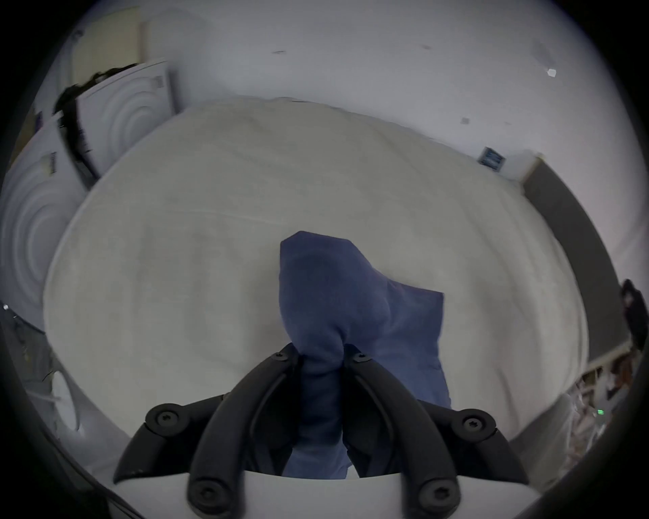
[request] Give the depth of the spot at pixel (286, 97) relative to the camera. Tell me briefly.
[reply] Looking through the camera, the spot at pixel (286, 97) is about 715 millimeters away.
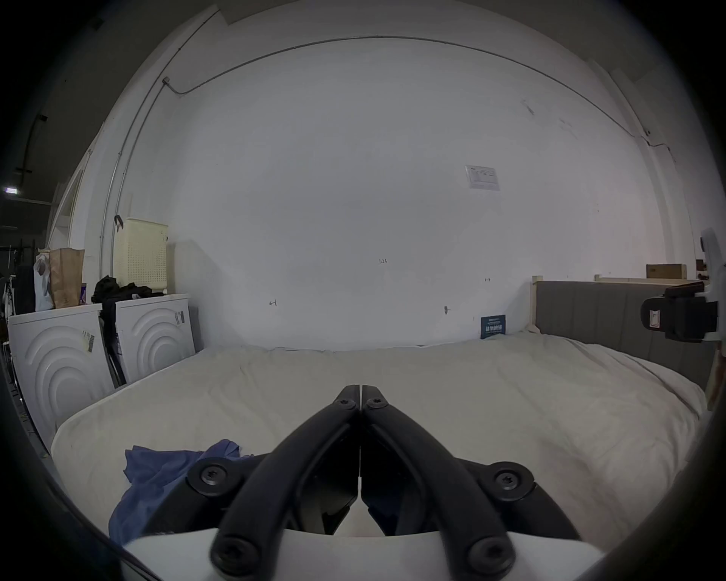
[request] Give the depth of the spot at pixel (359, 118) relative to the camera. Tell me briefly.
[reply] Looking through the camera, the spot at pixel (359, 118) is about 1096 millimeters away.
